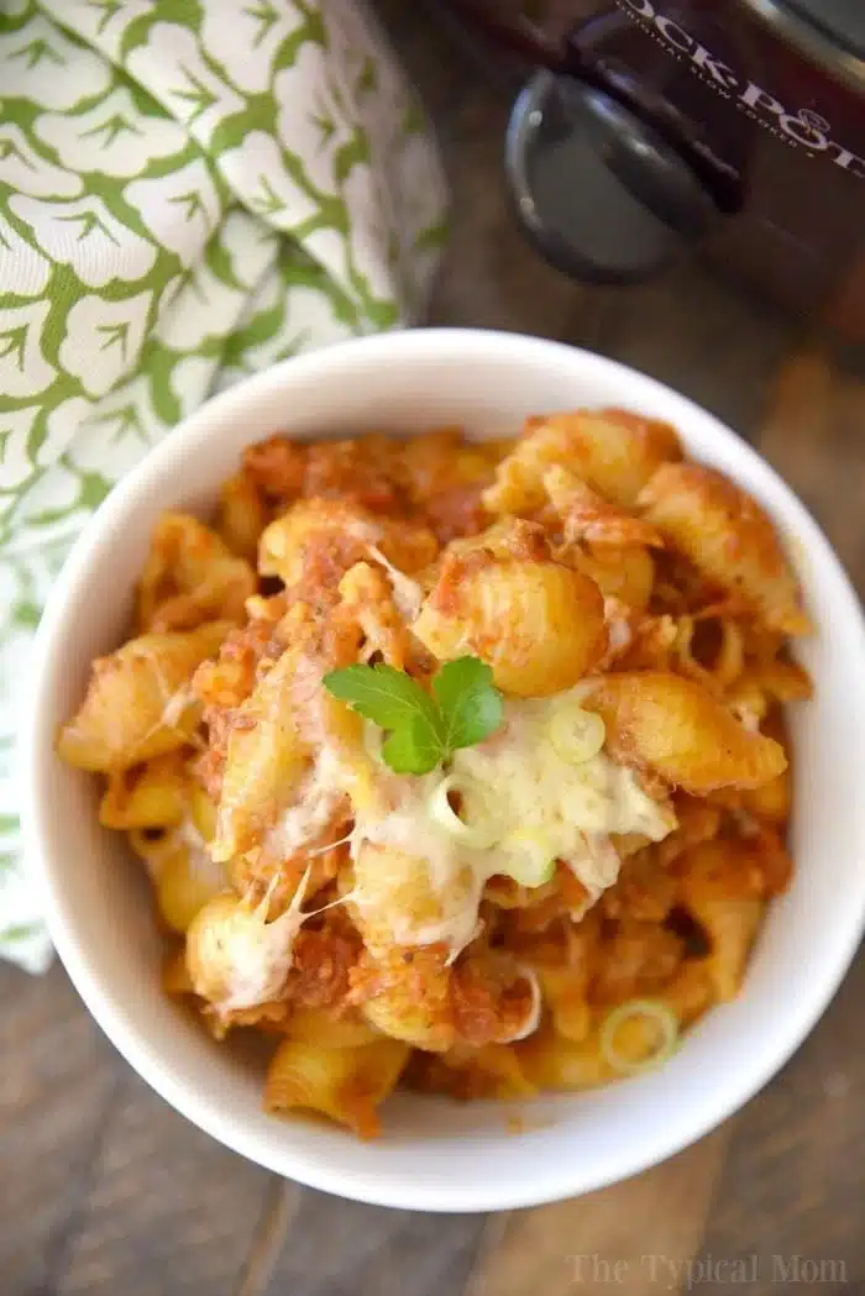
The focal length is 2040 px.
Q: how far away is the green herb garnish at pixel [423, 711] from the crockpot handle at pixel [599, 184]
(in centimetres)
A: ~11.3 cm
Q: What's the range from the camera to the surface at [451, 626], in centimetres?
A: ~31.6 cm
Q: Could you tell me how far apart the sliced green onion at pixel [654, 1019] and the surface at [229, 573] really are, in centimetres?
A: ~10.7 cm
Q: Depth check: which is nearer the camera, the crockpot handle at pixel [599, 184] or the surface at [423, 791]?
A: The surface at [423, 791]
Q: Determine whether the green herb garnish at pixel [423, 711] is located at a distance greater than 10 cm from the camera. Answer yes or no.
A: Yes
Q: How far is the sliced green onion at pixel [654, 1019] from where the picture was taken, in centimetres?
A: ~35.5 cm
